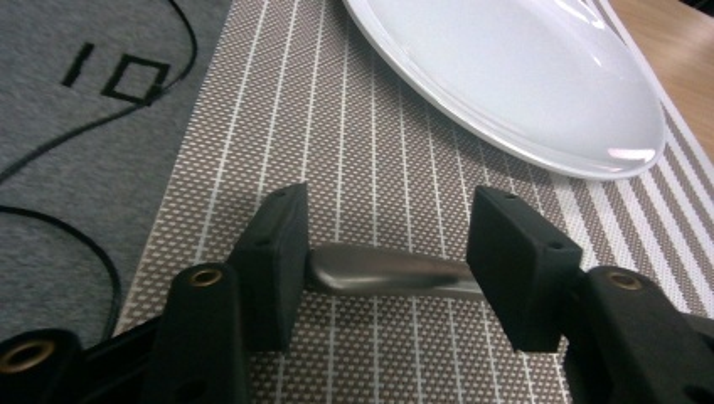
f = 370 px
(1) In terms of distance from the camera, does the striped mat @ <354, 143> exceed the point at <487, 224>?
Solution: yes
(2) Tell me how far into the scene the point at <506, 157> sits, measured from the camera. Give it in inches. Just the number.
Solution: 6.5
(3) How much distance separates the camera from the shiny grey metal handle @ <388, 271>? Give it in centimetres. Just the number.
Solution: 9.4
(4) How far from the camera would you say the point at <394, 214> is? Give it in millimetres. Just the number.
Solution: 128
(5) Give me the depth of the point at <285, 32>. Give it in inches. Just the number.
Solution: 6.2
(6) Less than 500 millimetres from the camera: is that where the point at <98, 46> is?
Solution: no
